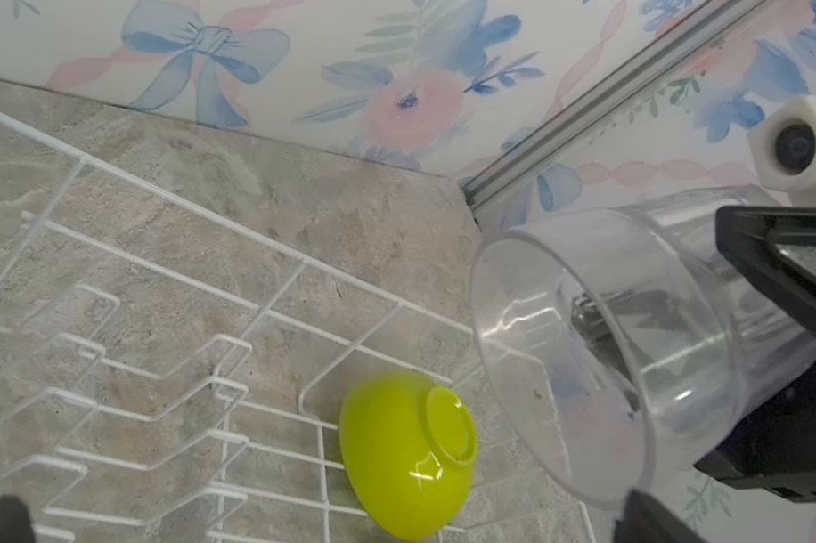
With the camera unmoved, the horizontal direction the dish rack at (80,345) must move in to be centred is right.
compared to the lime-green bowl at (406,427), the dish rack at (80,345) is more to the left in this shot.
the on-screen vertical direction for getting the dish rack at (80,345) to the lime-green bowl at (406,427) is down
